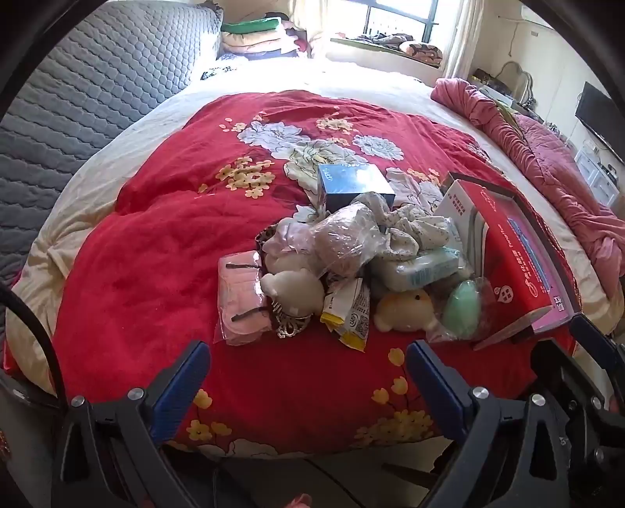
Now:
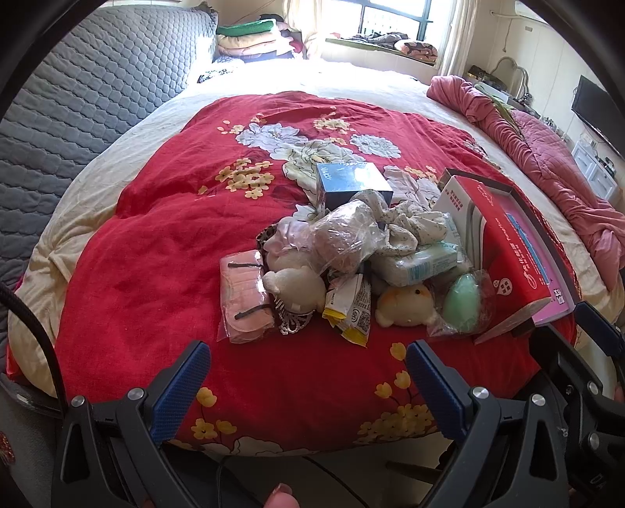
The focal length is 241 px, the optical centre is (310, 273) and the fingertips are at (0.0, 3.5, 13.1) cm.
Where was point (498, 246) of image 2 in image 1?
[500, 253]
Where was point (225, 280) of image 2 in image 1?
[223, 281]
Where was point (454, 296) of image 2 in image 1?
[454, 302]
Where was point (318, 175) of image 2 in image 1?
[320, 175]
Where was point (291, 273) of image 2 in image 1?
[290, 275]
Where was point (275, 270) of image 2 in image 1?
[274, 272]
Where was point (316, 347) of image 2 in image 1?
[314, 351]
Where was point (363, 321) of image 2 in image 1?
[361, 326]
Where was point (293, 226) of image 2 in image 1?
[293, 228]
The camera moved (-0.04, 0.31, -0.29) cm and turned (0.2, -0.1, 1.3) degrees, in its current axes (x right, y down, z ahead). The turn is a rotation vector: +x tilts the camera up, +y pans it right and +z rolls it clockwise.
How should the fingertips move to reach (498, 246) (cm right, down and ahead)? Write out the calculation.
Same point in image 1: (500, 253)
Lens distortion: too large to triangulate
Depth by eye ≈ 18.0 cm
Right of the camera ≈ 18.3 cm
Down from the camera ≈ -2.6 cm
From the fingertips = (right, down, depth) - fingertips = (18.3, -2.6, 18.0) - (0.0, 3.5, 13.1) = (18.3, -6.1, 4.9) cm
Would closing now pinch that exact spot? no
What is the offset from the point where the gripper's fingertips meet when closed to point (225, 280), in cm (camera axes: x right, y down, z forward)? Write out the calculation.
Same point in image 1: (223, 281)
Lens distortion: small
Without the rotation = (223, 281) rotated by (-0.2, 0.1, -1.3) degrees = (224, 284)
Disparity in y = 284 - 280 = 4 px, too small to triangulate
Depth by eye ≈ 21.6 cm
Right of the camera ≈ -7.9 cm
Down from the camera ≈ 0.6 cm
From the fingertips = (right, down, depth) - fingertips = (-7.9, 0.6, 21.6) - (0.0, 3.5, 13.1) = (-7.9, -2.9, 8.5) cm
Would closing now pinch that exact spot? no
